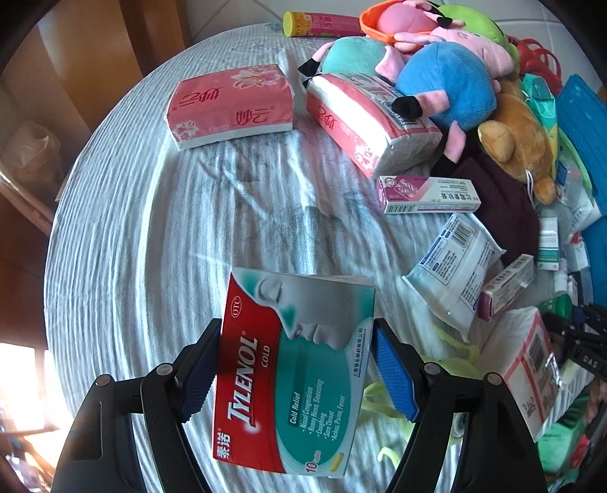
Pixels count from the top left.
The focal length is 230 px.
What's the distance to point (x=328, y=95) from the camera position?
17.4 centimetres.

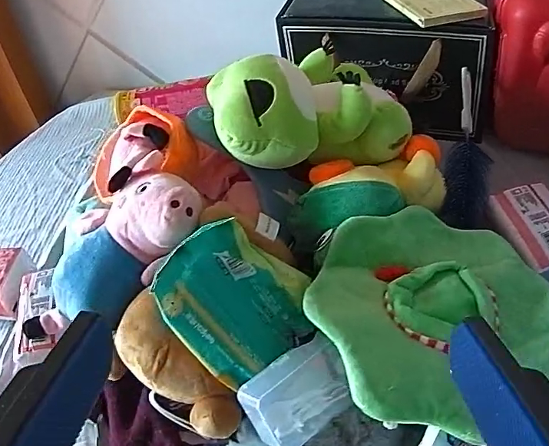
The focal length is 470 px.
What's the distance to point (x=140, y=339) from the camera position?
35.5 centimetres.

